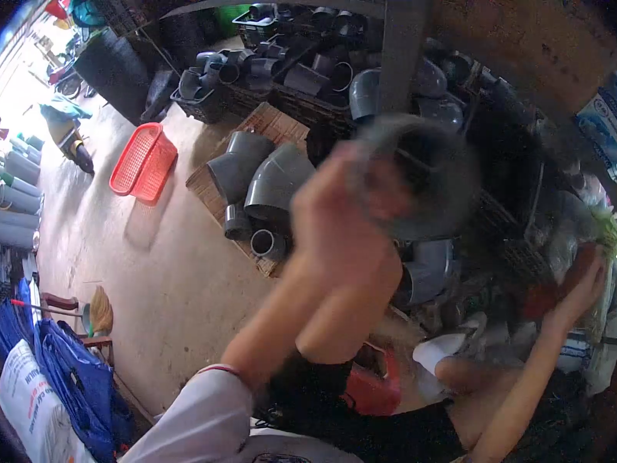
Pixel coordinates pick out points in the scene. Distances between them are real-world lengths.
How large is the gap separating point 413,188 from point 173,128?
155.2cm

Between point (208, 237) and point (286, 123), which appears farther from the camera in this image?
point (208, 237)

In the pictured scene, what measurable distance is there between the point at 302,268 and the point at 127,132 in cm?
226.3

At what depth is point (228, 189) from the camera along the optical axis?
2.145 ft

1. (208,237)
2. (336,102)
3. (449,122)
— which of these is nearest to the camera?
(449,122)

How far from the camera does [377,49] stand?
0.656 metres

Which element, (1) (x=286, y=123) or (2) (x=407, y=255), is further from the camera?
(1) (x=286, y=123)

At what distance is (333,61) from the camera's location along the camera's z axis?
711mm

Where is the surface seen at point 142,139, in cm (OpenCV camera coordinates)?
(-99.8, -55.7, 108.1)

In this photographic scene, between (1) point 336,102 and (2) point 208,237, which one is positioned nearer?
(1) point 336,102

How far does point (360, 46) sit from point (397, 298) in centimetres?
91.5

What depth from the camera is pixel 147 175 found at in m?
1.054

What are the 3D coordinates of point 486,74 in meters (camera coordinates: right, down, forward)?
(0.710, -0.637, 0.581)

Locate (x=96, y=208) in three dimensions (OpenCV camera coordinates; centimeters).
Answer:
(-172.8, -19.8, 134.0)

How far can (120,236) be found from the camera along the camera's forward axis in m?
1.192

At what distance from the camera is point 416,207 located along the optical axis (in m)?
0.616

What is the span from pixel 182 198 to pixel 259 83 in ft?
2.462

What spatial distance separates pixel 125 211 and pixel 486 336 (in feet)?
6.544

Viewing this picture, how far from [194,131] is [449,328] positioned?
5.414ft

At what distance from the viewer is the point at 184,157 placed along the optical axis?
1.255 m

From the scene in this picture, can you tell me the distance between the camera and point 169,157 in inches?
44.86

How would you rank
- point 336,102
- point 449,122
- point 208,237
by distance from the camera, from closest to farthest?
1. point 449,122
2. point 336,102
3. point 208,237

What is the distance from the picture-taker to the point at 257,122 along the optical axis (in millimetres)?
782
